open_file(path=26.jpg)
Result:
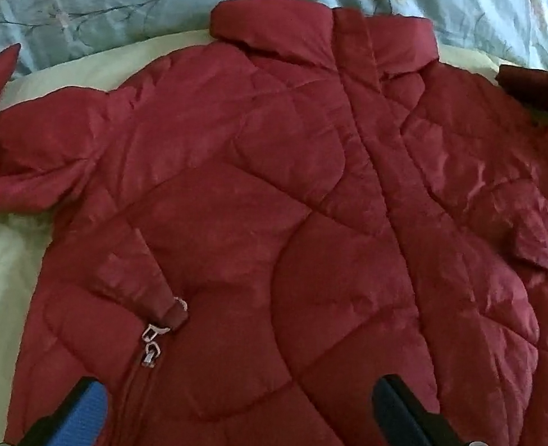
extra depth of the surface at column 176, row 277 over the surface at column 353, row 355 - 3.2 centimetres
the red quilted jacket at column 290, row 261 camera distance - 21.1 centimetres
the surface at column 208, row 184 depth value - 24.1 centimetres
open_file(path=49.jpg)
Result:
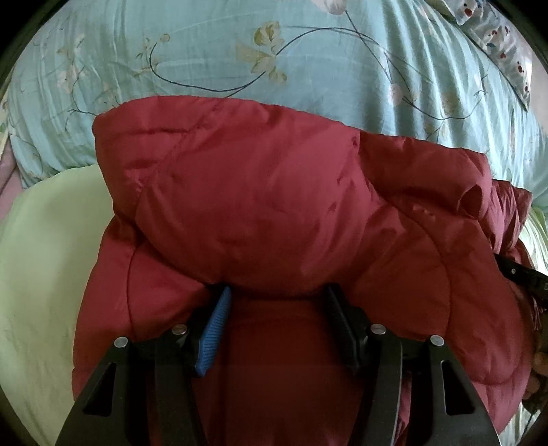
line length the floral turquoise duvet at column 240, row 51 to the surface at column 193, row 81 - 4.4 centimetres
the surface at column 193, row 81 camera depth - 13.3 centimetres
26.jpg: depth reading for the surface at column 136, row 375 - 17.3 centimetres
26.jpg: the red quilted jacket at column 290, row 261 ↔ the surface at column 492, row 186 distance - 18.1 centimetres
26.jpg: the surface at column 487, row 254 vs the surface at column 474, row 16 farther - The surface at column 474, row 16
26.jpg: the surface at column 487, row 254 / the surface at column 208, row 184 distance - 20.0 centimetres
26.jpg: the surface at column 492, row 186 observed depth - 24.5 centimetres
